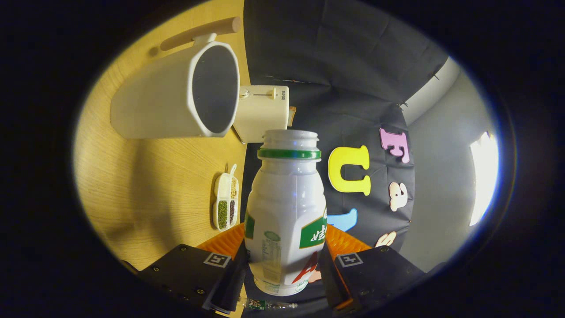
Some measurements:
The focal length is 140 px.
i need the depth for point (x=368, y=141)
[A] 35.8 inches
[B] 16.4 inches
[C] 78.1 inches
Answer:
A
closer to camera: the cup at (x=176, y=95) or the divided dish at (x=226, y=201)?
[A] the divided dish
[B] the cup
Answer:
B
Camera-to-point (x=396, y=203) range?
[A] 16.3 inches
[B] 8.3 inches
[C] 31.9 inches
Answer:
C
For point (x=340, y=65) and the bottle at (x=286, y=212), which is farther from the camera?
[A] point (x=340, y=65)
[B] the bottle at (x=286, y=212)
Answer:
A
Give me the depth of the toaster at (x=261, y=112).
[A] 28.2 inches
[B] 15.1 inches
Answer:
B
Tell me how far into the scene point (x=318, y=197) sits, measured from the camera.
[A] 7.4 inches
[B] 3.4 inches
Answer:
B
Could you figure out which of point (x=291, y=241) and point (x=209, y=231) is farther away?
[A] point (x=291, y=241)
[B] point (x=209, y=231)
Answer:
B
Between point (x=276, y=232) and the divided dish at (x=226, y=201), how far is it?
[A] 54.0 inches
[B] 24.6 inches
[C] 11.2 inches
[D] 118.7 inches
Answer:
C
